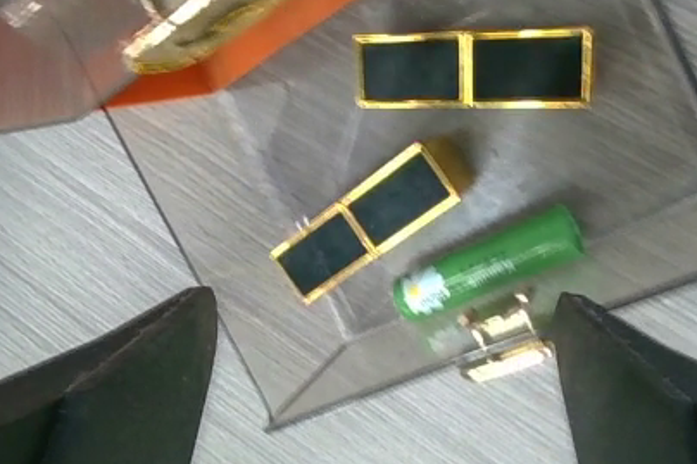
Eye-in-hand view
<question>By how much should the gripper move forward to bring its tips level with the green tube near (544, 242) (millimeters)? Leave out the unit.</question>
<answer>55</answer>
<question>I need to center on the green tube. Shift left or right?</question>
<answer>right</answer>
